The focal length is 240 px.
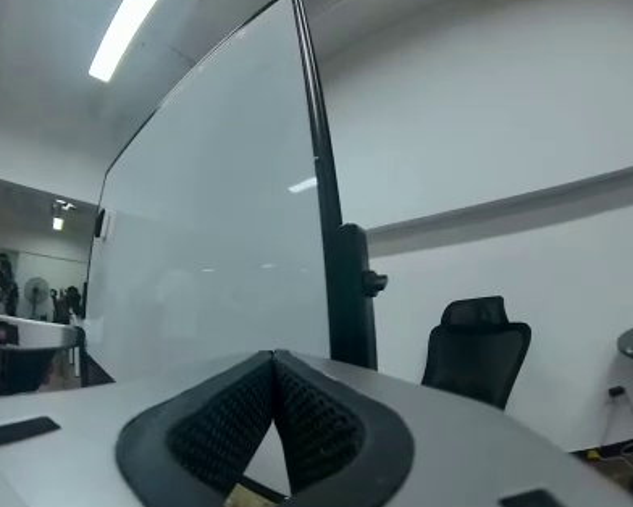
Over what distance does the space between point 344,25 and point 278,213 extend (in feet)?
7.57

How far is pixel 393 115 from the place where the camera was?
156.1 cm

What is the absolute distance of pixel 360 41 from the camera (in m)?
1.74

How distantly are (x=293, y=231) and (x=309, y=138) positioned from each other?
127 mm

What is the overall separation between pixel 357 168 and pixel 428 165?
19.32 inches

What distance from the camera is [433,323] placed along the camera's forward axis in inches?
55.07

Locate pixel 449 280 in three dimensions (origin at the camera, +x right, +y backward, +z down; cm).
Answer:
(77.8, -137.9, 16.0)

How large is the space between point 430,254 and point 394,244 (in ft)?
0.77

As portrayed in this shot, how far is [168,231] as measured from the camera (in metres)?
0.46

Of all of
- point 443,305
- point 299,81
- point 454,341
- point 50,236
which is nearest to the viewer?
point 299,81

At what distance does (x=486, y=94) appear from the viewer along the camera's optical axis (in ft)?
3.97

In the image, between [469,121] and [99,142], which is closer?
[469,121]

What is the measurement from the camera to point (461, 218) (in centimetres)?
136.8

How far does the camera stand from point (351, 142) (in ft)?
5.69

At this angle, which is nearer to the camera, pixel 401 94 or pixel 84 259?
pixel 401 94

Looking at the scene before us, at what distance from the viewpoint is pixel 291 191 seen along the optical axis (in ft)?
0.99

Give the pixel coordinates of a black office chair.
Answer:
(477, 336)

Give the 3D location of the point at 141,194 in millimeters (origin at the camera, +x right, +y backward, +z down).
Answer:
(-509, -588, -169)
